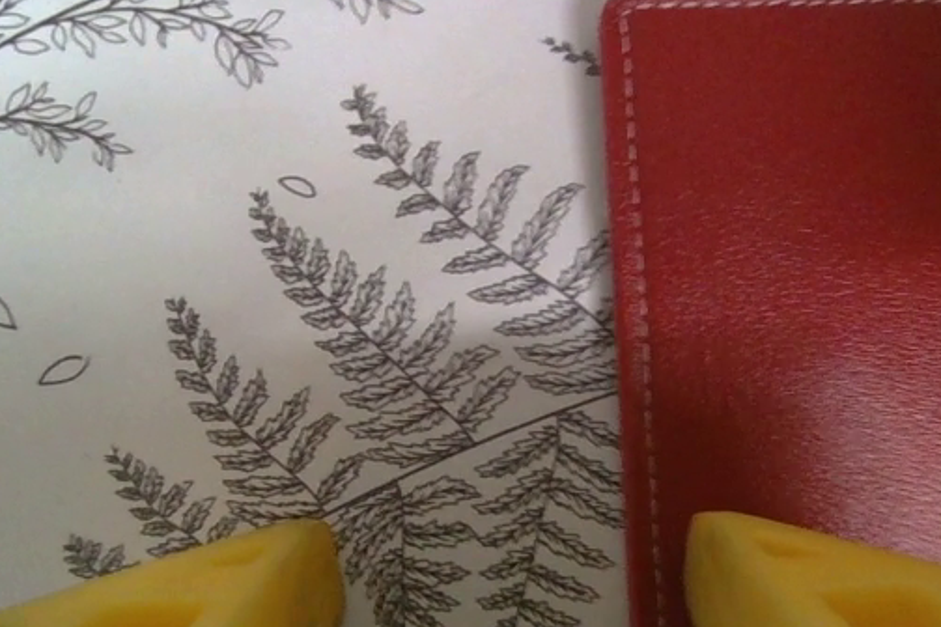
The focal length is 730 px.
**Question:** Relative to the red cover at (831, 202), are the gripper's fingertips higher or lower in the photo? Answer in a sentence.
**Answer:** In the photo, the gripper's fingertips appear lower than the red cover at (831, 202).

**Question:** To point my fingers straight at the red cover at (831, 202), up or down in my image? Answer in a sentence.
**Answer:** As shown by the wrist cam, the gripper reaches the red cover in aim by moving up.

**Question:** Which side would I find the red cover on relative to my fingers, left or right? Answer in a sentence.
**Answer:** To reach the red cover, the hand has to go right.

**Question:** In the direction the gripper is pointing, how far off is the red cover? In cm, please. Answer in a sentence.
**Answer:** The axial distance from the jaws to the red cover is 2.4 centimeters.

